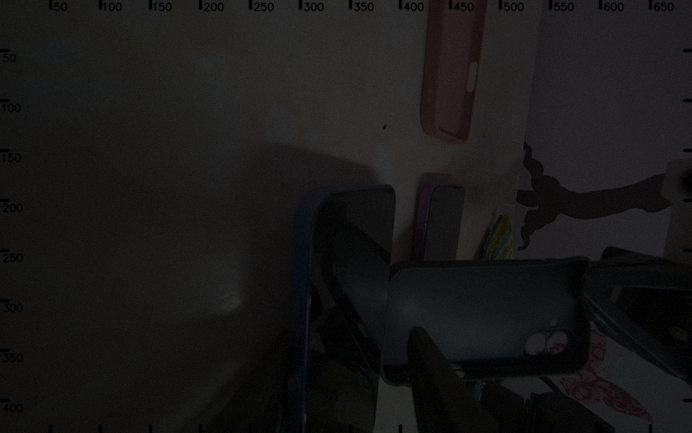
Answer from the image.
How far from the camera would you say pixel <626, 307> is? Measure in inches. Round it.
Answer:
7 in
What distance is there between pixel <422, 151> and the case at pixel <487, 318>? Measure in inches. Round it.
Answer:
5 in
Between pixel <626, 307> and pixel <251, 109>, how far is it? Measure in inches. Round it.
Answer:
11 in
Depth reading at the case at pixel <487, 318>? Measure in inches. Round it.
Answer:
7 in
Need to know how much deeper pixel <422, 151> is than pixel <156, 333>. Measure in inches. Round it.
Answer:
4 in
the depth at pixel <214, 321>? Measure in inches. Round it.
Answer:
3 in
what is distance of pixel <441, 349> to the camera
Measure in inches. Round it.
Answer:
7 in
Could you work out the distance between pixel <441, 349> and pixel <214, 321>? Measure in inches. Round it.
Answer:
6 in
